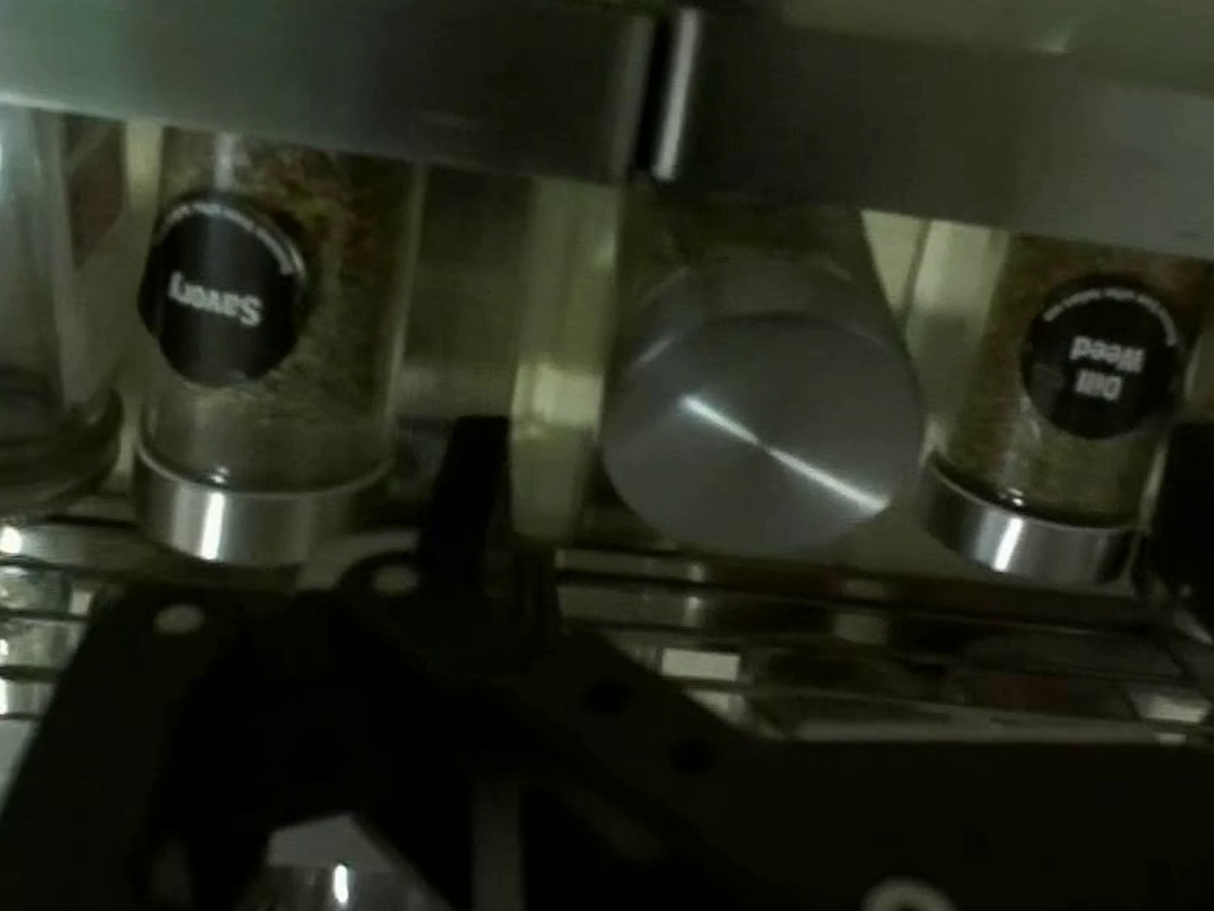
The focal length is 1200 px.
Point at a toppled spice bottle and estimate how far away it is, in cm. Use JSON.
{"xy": [280, 259], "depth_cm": 18.3}
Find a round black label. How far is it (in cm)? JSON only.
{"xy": [1101, 341], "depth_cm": 22.2}
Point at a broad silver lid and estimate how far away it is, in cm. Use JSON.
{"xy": [1023, 545], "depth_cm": 23.7}
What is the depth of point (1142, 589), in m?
0.24
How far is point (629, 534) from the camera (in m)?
0.28
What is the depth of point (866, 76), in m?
0.17
